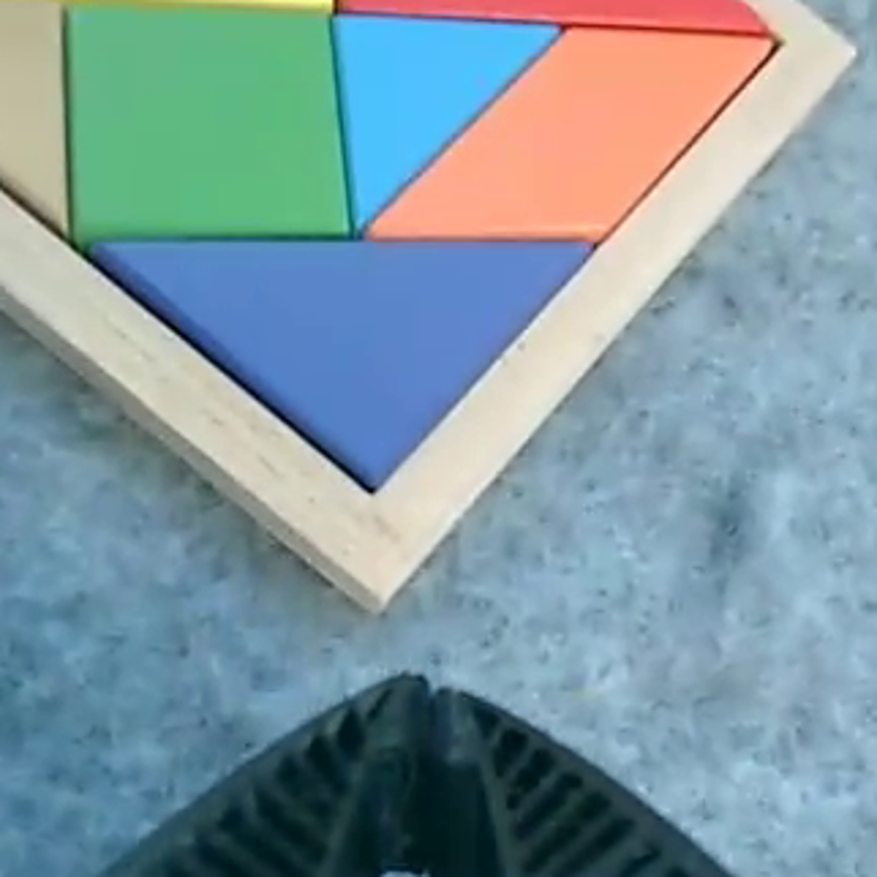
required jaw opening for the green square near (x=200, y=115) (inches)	1.4
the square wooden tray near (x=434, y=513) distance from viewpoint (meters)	0.156
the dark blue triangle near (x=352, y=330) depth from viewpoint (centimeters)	16.1
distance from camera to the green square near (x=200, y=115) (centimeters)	16.5
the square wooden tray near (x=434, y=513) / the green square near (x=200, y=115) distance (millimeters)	63
